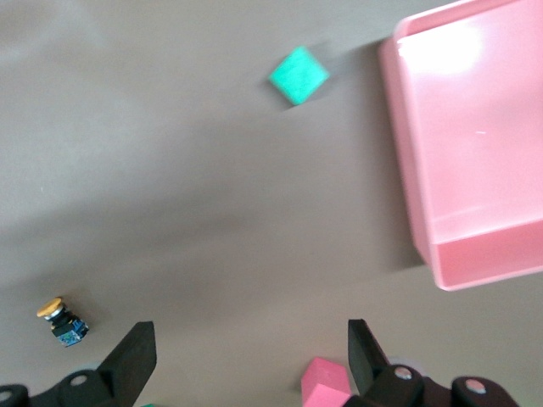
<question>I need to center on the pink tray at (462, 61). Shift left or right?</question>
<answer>Right</answer>
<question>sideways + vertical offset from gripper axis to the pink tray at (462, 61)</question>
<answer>25 cm right, 21 cm up</answer>
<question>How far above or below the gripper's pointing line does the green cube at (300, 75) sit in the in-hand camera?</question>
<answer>18 cm up</answer>
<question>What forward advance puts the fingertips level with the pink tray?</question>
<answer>27 cm</answer>
